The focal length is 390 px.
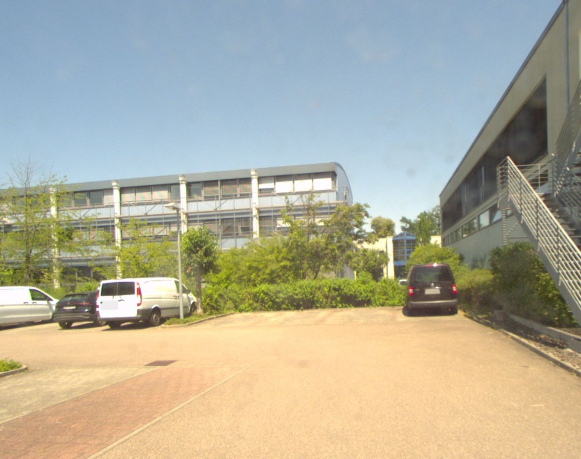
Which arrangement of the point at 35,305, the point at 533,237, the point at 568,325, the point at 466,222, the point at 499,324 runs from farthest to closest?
the point at 466,222 → the point at 35,305 → the point at 499,324 → the point at 533,237 → the point at 568,325

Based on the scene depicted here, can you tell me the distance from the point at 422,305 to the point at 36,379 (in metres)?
10.8

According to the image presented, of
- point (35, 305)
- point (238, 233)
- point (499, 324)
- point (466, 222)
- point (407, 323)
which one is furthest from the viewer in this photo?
point (238, 233)

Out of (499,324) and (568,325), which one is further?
(499,324)

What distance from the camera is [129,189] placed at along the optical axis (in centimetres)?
3496

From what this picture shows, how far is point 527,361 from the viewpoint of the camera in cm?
675

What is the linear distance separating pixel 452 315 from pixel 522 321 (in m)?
3.66

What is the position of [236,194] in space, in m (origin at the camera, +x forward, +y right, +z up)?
(38.86, -4.89, 3.14)

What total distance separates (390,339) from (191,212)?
24854 mm

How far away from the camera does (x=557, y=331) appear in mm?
7378

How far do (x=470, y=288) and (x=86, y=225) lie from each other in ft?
89.1

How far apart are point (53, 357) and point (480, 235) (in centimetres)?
2173

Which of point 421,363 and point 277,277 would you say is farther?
point 277,277

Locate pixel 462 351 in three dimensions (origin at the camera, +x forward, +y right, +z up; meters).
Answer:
(8.00, 3.76, -2.64)

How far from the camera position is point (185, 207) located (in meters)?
32.8

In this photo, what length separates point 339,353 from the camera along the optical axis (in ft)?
28.5

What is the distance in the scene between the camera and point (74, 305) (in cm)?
1605

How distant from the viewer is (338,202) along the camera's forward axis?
31489mm

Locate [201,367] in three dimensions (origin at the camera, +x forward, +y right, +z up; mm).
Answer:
(8219, -1842, -2925)

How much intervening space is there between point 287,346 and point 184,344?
334 cm

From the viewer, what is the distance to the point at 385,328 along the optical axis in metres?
11.8

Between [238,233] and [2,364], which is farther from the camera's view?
[238,233]

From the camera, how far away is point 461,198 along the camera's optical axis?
30340 mm
